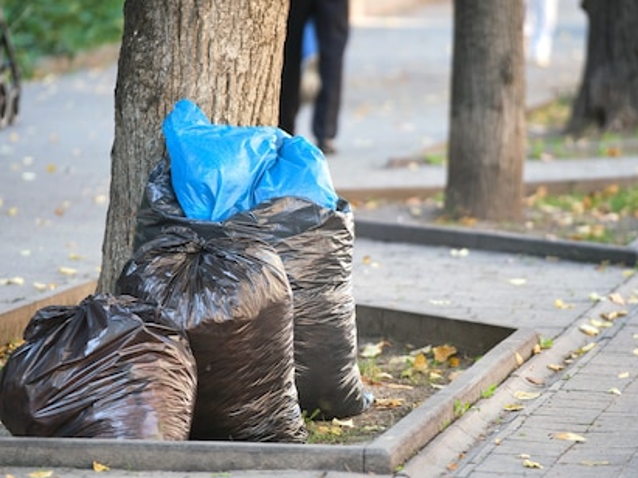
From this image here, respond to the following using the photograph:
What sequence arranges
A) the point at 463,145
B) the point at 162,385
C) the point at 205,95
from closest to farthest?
the point at 162,385 → the point at 205,95 → the point at 463,145

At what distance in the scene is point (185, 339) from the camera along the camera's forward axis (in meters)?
11.0

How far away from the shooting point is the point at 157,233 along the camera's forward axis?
1208 cm

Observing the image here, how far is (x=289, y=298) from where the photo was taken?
1136cm

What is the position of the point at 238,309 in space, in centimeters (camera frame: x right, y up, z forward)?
(-26, -23, 1100)

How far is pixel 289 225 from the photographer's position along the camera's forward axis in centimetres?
1195

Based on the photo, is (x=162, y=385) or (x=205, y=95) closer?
(x=162, y=385)

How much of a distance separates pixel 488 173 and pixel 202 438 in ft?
28.2

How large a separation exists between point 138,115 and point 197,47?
0.37 meters

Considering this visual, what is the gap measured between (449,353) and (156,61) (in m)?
2.54

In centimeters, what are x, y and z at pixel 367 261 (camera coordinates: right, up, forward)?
(26, -12, 1850)

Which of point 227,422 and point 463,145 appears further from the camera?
point 463,145

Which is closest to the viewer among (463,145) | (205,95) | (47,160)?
(205,95)

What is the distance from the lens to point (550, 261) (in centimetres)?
1846

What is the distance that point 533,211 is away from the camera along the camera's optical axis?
21271 millimetres

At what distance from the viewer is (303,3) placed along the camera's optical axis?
2435cm

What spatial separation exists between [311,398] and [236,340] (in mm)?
1377

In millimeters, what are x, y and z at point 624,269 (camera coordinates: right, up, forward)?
(1606, -159, 18002)

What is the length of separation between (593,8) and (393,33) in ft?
65.4

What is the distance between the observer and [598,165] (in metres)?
24.7

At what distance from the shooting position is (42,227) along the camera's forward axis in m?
19.6

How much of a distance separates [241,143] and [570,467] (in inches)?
70.1

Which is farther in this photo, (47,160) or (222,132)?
(47,160)
